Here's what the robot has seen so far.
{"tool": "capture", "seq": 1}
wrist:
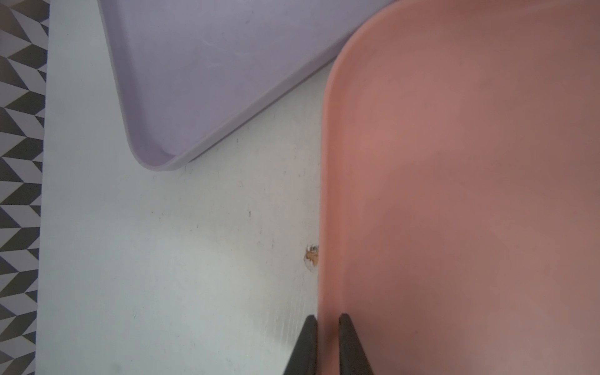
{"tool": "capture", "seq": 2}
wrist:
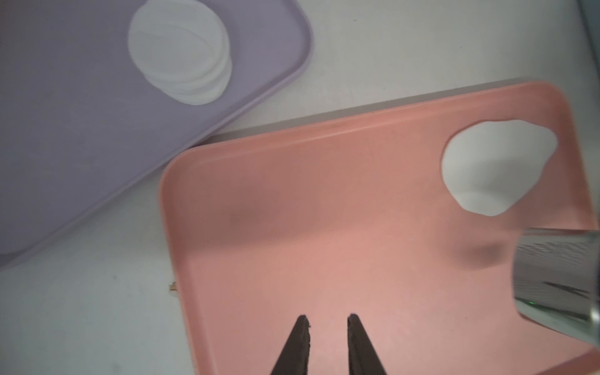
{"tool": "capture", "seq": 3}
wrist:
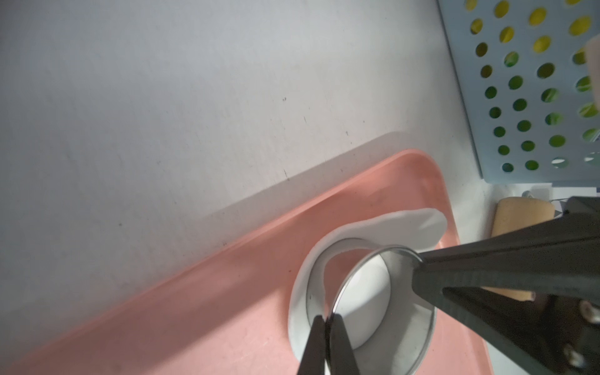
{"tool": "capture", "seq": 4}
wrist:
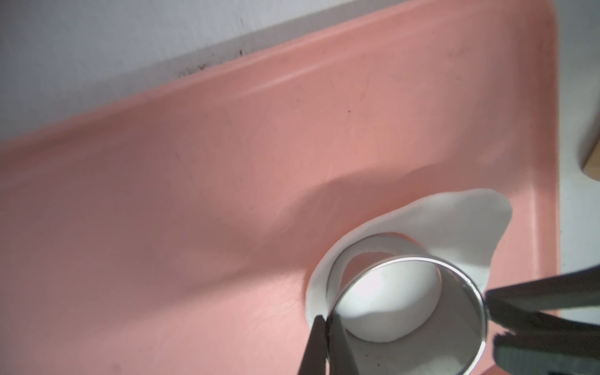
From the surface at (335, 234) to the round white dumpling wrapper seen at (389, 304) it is five centimetres.
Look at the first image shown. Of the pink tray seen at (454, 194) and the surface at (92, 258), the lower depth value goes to the pink tray seen at (454, 194).
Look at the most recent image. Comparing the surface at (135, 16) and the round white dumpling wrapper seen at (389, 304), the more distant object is the round white dumpling wrapper seen at (389, 304).
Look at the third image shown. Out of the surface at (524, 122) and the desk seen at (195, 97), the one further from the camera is the surface at (524, 122).
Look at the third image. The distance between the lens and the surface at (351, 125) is fourteen centimetres.
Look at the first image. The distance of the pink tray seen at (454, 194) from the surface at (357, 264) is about five centimetres.
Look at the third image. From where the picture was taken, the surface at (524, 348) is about nine centimetres away.
